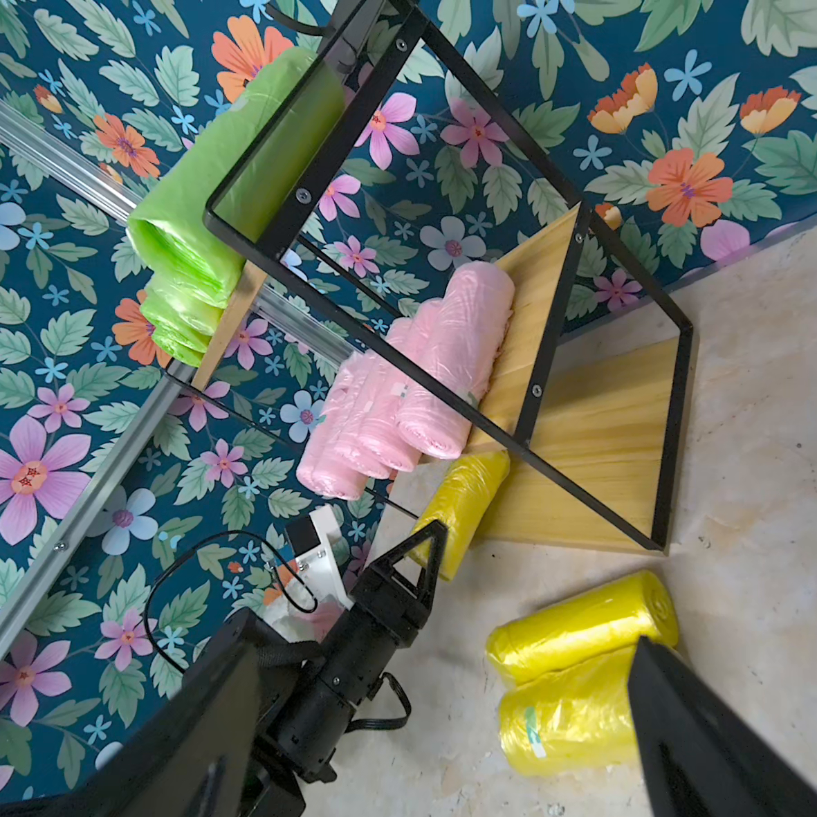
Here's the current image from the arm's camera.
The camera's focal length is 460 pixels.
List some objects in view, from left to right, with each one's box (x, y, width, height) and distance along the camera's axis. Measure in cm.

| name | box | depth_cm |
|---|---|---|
| green plastic roll | [129, 48, 216, 261] | 21.2 |
| pink plastic roll | [330, 318, 86, 161] | 36.9 |
| pink plastic roll | [359, 299, 82, 173] | 34.1 |
| pink plastic roll | [396, 262, 119, 197] | 32.4 |

